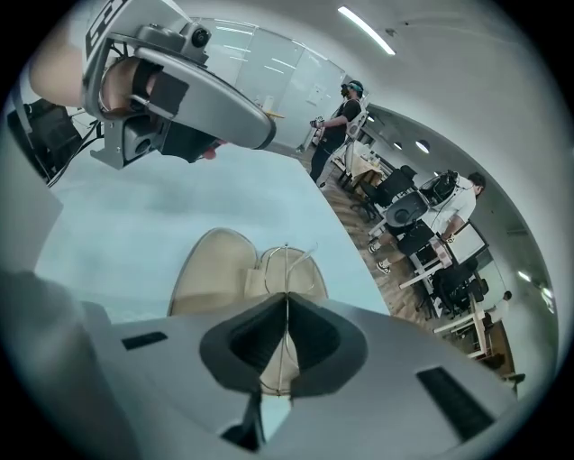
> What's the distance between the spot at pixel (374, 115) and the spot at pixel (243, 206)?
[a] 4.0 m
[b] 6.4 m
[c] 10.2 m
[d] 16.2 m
b
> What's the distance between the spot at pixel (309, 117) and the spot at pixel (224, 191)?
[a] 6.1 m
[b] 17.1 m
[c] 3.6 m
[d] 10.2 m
c
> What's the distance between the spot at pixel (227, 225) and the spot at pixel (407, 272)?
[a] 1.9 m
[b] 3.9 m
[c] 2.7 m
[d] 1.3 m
c
